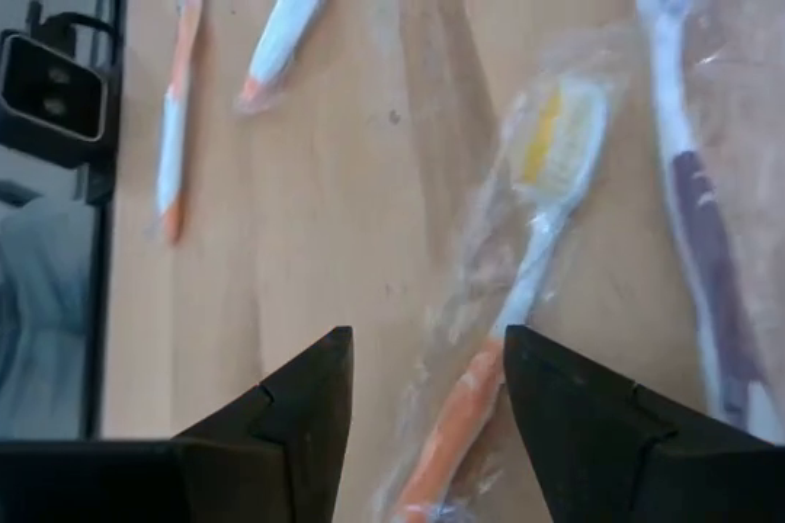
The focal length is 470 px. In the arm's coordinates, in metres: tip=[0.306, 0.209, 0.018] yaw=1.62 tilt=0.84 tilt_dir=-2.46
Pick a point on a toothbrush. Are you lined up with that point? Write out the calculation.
Toothbrush: pixel (164, 175)
Where the gripper would land if it went straight down: (459, 350)
Offset right in the image ≈ -0.126 m
Offset up in the image ≈ 0.078 m
Image right, in the arm's axes = (cos(yaw), sin(yaw)) = (cos(1.62), sin(1.62)) = (-0.049, 0.999)
Image up, in the arm's axes = (-sin(yaw), cos(yaw)) = (-0.999, -0.049)
Move = offset right * image right + offset up * image up = -0.126 * (-0.049, 0.999) + 0.078 * (-0.999, -0.049) = (-0.072, -0.130) m
New position = tip + move = (0.306, 0.209) + (-0.072, -0.130) = (0.234, 0.079) m
Distance to move = sqrt((-0.072)^2 + (-0.130)^2) = 0.149 m
Lined up (within 0.02 m)? 0.149 >= 0.02, so no
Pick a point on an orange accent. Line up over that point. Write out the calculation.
Orange accent: pixel (468, 407)
Where the gripper would land if it went straight down: (459, 350)
Offset right in the image ≈ 0.001 m
Offset up in the image ≈ -0.015 m
Image right, in the arm's axes = (cos(yaw), sin(yaw)) = (cos(1.62), sin(1.62)) = (-0.049, 0.999)
Image up, in the arm's axes = (-sin(yaw), cos(yaw)) = (-0.999, -0.049)
Move = offset right * image right + offset up * image up = 0.001 * (-0.049, 0.999) + (-0.015) * (-0.999, -0.049) = (0.015, 0.002) m
New position = tip + move = (0.306, 0.209) + (0.015, 0.002) = (0.321, 0.211) m
Distance to move = sqrt(0.015^2 + 0.002^2) = 0.015 m
Lined up already (within 0.02 m)? 0.015 < 0.02, so yes
